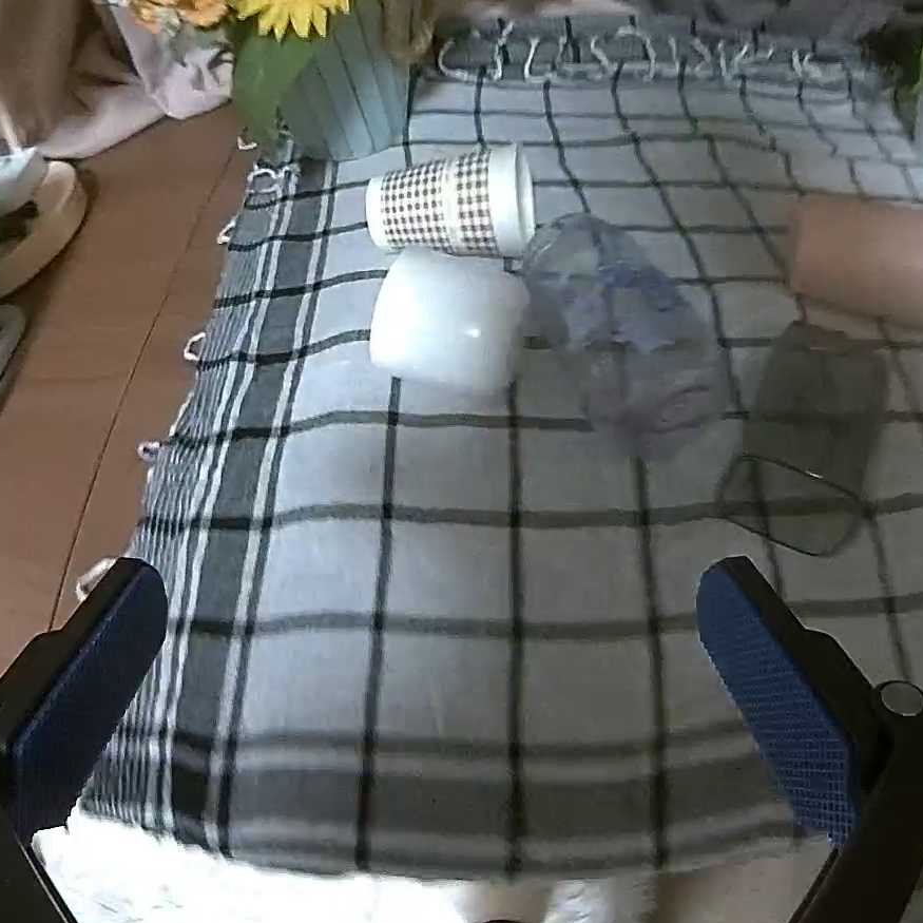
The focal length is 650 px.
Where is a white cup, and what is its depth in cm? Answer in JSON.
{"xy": [447, 316], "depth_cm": 30.0}
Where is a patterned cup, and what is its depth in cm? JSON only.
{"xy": [470, 203], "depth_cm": 36.1}
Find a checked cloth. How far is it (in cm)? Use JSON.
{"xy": [429, 655], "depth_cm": 25.8}
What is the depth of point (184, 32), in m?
0.33
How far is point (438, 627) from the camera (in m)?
0.27
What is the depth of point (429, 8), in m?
0.44
